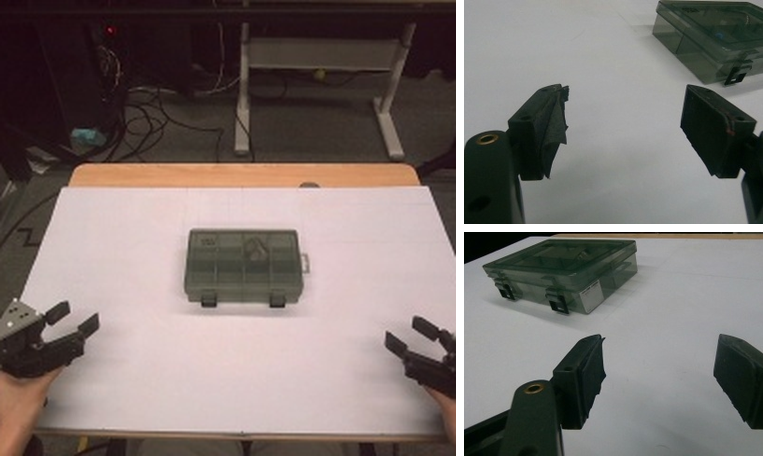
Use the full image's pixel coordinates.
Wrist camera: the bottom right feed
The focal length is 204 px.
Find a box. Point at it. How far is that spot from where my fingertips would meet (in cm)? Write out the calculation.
Where the fingertips would meet: at (659, 355), depth ≈ 11.2 cm
Box: at (564, 271), depth ≈ 22.7 cm
Ahead = object depth - fingertip depth = 22.7 - 11.2 = 11.5 cm
Right of the fingertips ≈ -9.7 cm
Down from the fingertips ≈ -8.8 cm
Distance = √(ahead² + right² + down²) = √(11.5² + (-9.7)² + (-8.8)²) = 17.4 cm
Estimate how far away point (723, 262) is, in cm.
30.8
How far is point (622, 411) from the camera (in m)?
0.150
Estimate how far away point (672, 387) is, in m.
0.159
